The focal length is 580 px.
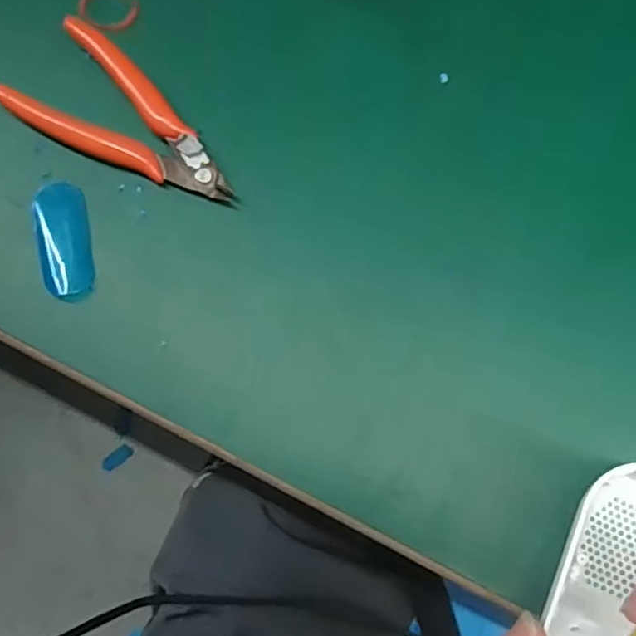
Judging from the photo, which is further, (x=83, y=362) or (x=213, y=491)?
(x=213, y=491)

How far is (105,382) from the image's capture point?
257mm

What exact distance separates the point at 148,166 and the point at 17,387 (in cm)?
91.0

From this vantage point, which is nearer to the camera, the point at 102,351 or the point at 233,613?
the point at 102,351

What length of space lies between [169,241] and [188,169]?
1.36 inches

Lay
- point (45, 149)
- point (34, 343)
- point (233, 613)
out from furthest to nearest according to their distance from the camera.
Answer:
1. point (233, 613)
2. point (45, 149)
3. point (34, 343)

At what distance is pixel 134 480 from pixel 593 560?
912mm

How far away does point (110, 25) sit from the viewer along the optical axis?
290 mm

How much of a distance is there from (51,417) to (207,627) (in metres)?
0.741

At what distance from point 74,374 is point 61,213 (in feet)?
0.260

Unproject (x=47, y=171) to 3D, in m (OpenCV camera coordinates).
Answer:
(-0.130, -0.071, 0.283)

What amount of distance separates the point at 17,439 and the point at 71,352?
908 mm

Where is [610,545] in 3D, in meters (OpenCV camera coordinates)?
(0.122, 0.095, 0.236)

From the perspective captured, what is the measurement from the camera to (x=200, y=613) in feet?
1.352

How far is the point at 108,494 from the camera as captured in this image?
3.290 feet

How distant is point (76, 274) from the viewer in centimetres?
27.2

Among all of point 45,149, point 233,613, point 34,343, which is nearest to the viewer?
point 34,343

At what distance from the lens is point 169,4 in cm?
29.9

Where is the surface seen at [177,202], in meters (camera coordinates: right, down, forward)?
(-0.067, -0.055, 0.278)

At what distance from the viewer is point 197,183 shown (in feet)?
0.897

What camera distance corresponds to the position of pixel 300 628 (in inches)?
15.33

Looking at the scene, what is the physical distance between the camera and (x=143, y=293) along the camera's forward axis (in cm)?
27.0

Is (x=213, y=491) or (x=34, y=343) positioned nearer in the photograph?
(x=34, y=343)
